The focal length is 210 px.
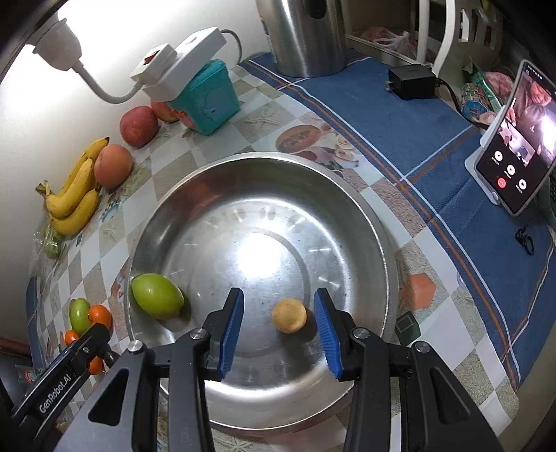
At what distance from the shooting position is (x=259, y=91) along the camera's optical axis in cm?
27.1

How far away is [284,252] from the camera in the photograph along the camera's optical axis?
18.0 centimetres

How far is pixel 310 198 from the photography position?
0.177 m

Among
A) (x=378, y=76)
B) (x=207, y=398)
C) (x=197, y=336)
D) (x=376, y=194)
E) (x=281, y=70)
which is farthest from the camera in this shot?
(x=281, y=70)

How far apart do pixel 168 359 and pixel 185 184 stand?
0.549 feet

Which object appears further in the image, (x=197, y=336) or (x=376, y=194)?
(x=376, y=194)

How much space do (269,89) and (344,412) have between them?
403mm

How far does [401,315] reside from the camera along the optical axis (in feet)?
0.457

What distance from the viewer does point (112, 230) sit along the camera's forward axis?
24.5 cm

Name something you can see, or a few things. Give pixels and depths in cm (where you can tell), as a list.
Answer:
- bowl (379,243): 13.1 cm
- small tan fruit (289,315): 14.3 cm
- green fruit (157,296): 15.8 cm
- phone (518,143)

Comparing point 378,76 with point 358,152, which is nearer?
point 358,152

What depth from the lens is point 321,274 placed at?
0.166m

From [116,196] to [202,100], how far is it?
0.677ft

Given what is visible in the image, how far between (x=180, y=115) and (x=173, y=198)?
5.28 inches

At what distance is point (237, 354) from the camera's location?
16.0cm

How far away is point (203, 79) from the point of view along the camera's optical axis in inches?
7.25

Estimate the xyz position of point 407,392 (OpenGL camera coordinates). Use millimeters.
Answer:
(49, -58, -54)

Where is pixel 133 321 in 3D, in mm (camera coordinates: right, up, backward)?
(-137, -79, -160)
